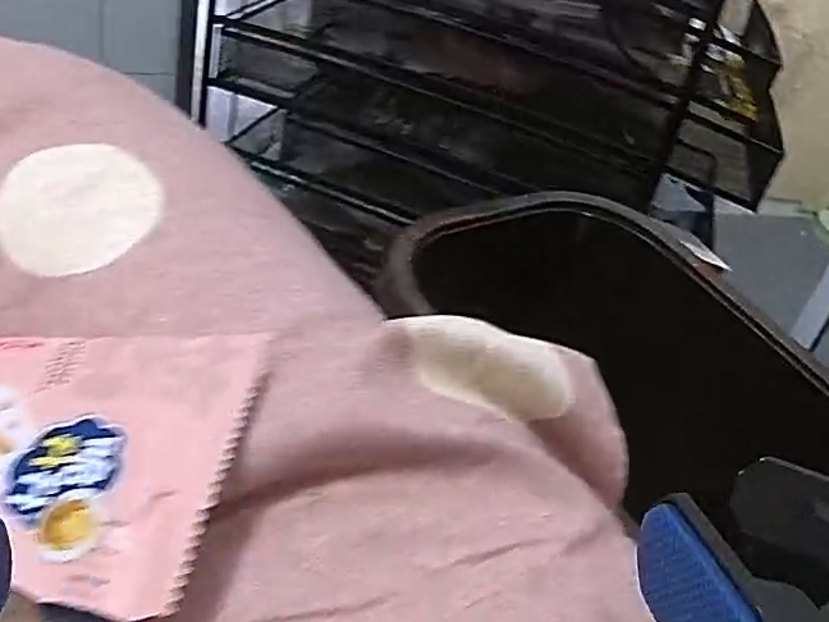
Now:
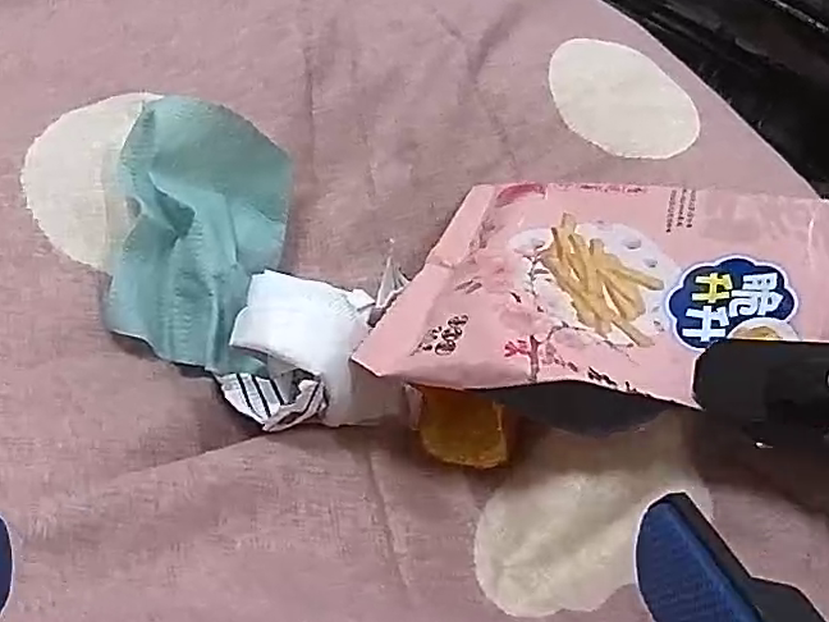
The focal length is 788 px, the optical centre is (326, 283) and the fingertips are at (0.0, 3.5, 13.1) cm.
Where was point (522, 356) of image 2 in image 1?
out of view
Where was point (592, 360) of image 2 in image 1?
out of view
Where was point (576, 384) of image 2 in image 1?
out of view
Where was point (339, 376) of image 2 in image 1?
out of view
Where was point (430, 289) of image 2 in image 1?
out of view
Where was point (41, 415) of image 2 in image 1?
out of view
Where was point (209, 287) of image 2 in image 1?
out of view
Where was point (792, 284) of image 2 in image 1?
[127, 451]
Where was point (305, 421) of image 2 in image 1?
out of view
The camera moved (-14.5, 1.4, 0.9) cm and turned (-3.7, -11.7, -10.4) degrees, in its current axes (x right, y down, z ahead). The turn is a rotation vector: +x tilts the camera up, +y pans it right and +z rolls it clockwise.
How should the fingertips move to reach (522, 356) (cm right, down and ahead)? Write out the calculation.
Match in image 1: out of view, so can't triangulate
Depth ≈ 18.3 cm
Right of the camera = (x - centre x) × depth / focal length = (522 - 326) × 18.3 / 788 = 4.6 cm
Down from the camera = (y - centre y) × depth / focal length = (356 - 283) × 18.3 / 788 = 1.7 cm
From the fingertips = (right, down, depth) - fingertips = (4.6, 1.7, 18.3) - (0.0, 3.5, 13.1) = (4.6, -1.8, 5.2) cm
Between the fingers? no
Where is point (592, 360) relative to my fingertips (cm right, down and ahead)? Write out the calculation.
Match in image 1: out of view, so can't triangulate
Depth ≈ 18.2 cm
Right of the camera ≈ 6.4 cm
Down from the camera ≈ 1.9 cm
From the fingertips = (right, down, depth) - fingertips = (6.4, 1.9, 18.2) - (0.0, 3.5, 13.1) = (6.4, -1.6, 5.1) cm
Between the fingers? no
